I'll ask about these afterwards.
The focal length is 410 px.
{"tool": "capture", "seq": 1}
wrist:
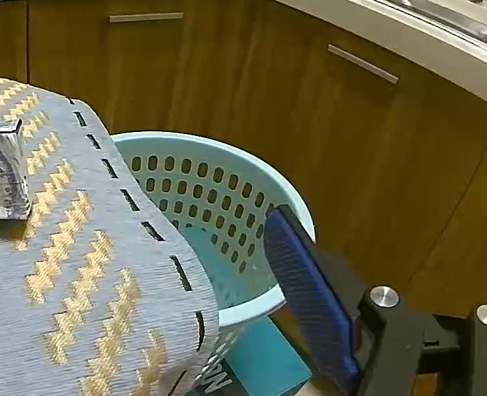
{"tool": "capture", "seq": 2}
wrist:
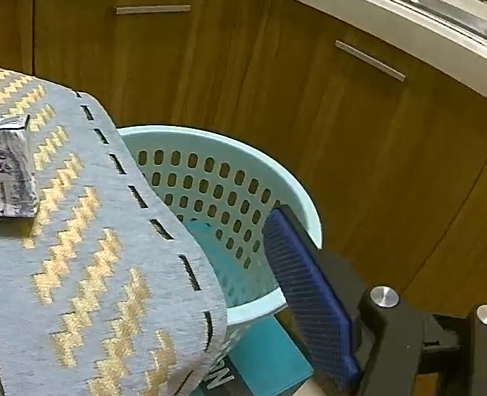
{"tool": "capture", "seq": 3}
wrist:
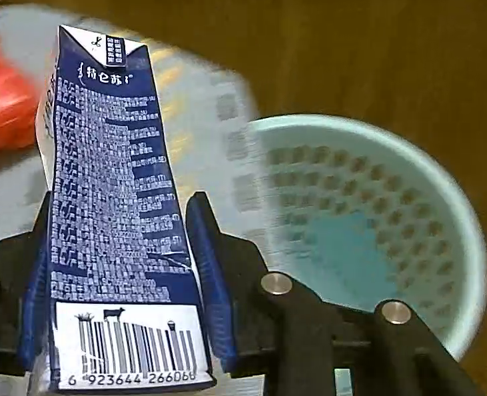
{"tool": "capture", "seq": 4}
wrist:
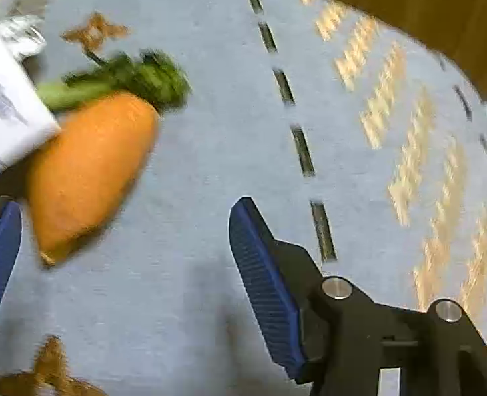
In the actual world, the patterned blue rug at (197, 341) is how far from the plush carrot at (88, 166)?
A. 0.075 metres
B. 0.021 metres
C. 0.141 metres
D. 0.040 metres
A
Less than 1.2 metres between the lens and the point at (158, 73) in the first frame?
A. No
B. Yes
B
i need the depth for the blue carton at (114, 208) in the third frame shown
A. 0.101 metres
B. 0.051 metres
A
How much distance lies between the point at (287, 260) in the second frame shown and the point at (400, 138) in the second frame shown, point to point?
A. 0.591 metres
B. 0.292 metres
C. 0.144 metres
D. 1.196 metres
A
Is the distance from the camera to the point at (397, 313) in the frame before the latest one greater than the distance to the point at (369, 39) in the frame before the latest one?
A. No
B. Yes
A
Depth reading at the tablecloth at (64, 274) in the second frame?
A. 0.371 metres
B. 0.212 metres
B
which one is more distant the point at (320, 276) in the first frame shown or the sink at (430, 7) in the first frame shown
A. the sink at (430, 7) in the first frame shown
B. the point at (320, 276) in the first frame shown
A
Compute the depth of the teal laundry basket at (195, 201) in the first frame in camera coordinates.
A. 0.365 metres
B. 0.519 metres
B
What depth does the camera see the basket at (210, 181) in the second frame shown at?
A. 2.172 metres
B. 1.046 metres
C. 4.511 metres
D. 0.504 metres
D
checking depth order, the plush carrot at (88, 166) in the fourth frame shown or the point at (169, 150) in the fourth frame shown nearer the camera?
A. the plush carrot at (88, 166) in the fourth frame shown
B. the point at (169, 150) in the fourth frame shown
A
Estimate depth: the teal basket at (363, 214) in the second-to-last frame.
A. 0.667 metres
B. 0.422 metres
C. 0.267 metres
B
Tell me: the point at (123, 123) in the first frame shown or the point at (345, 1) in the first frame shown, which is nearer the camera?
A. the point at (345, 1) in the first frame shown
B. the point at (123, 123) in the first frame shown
A
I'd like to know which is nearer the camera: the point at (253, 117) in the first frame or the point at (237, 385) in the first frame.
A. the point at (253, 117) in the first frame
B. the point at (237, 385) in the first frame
B
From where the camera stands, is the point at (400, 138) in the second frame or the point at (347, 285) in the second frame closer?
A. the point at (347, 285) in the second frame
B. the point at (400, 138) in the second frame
A
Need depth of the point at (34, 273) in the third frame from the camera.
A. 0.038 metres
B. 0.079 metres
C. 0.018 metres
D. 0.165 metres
B
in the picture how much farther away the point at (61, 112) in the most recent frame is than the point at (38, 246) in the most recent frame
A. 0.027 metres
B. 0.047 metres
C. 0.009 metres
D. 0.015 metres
B
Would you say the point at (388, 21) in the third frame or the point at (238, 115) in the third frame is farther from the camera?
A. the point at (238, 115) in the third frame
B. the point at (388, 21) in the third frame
B
